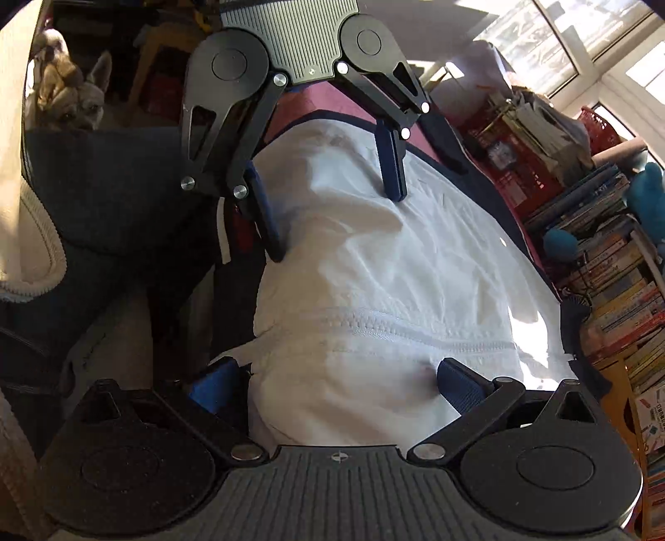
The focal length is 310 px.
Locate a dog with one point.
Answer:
(70, 96)

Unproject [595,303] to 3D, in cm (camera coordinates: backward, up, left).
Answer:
(-50.4, -3.6, -54.8)

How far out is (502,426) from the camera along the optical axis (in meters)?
0.07

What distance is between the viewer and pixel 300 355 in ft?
0.42

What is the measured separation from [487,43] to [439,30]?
0.15 meters

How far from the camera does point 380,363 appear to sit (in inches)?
5.30

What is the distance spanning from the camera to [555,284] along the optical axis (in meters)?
0.57

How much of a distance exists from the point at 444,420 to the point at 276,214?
0.15m

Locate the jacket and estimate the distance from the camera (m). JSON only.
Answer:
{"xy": [395, 271], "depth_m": 0.172}

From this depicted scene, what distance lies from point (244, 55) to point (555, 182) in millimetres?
701

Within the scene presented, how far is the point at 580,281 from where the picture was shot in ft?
1.74

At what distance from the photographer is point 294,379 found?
122 millimetres

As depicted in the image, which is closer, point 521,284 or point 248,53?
point 248,53

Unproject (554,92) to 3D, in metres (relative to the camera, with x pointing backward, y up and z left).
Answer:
(-0.710, 0.648, -0.718)

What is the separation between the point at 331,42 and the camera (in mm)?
136

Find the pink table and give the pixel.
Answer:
[312,104]

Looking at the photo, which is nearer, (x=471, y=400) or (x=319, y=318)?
(x=471, y=400)

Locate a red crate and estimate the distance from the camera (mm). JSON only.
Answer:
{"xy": [519, 166], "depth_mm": 644}

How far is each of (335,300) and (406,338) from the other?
41 mm

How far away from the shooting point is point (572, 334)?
16.93 inches

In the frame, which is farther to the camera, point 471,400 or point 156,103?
point 156,103
